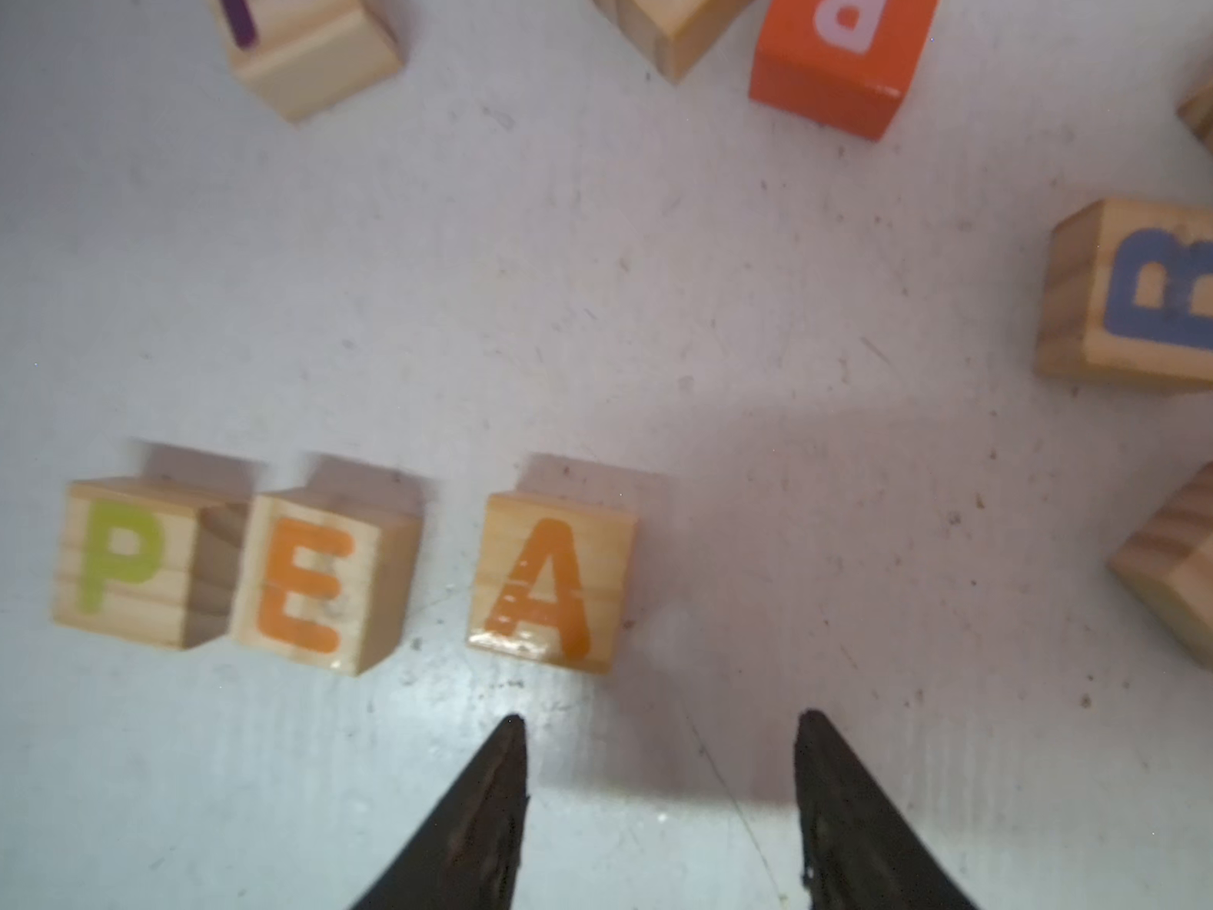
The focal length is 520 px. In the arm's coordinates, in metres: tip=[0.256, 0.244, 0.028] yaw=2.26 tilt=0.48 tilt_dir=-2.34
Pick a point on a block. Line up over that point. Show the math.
Block: at (1156, 273)
Spot straight below the gripper: (680, 691)
Gap right in the image ≈ 0.089 m
Gap up in the image ≈ 0.082 m
Image right, in the arm's axes = (cos(yaw), sin(yaw)) = (cos(2.26), sin(2.26)) = (-0.636, 0.772)
Image up, in the arm's axes = (-sin(yaw), cos(yaw)) = (-0.772, -0.636)
Move = gap right · image right + gap up · image up = 0.089 · (-0.636, 0.772) + 0.082 · (-0.772, -0.636) = (-0.120, 0.017) m
Goal = tip + move = (0.256, 0.244) + (-0.120, 0.017) = (0.136, 0.261) m
Length of the move = √((-0.120)² + 0.017²) = 0.121 m
Lined up before moving (within 0.02 m)? 0.121 ≥ 0.02, so no
